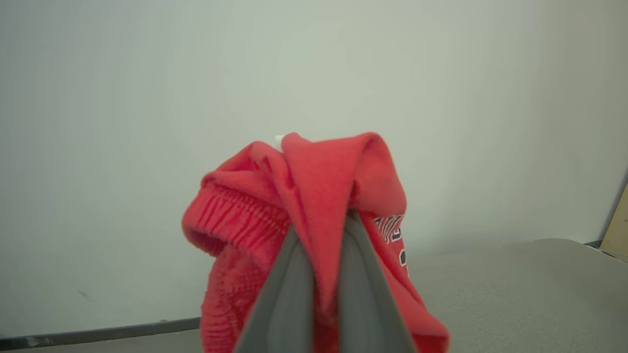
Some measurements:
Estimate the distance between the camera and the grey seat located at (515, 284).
54.1 centimeters
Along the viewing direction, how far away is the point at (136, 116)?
57.6 centimeters
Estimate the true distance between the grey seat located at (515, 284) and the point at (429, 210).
31.3 centimeters
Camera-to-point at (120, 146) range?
59.1 centimeters
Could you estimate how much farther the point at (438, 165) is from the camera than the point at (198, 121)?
15.0 centimeters
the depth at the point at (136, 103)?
56.7 centimeters
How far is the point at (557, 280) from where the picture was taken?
55.1 centimeters
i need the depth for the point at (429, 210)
79.9 centimeters
